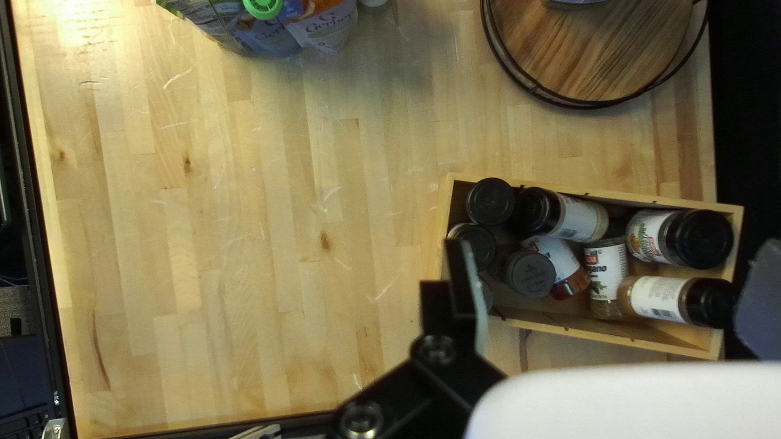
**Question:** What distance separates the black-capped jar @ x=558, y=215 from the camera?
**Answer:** Roughly 47.0 cm.

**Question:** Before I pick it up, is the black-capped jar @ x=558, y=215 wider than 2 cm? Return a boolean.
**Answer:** True

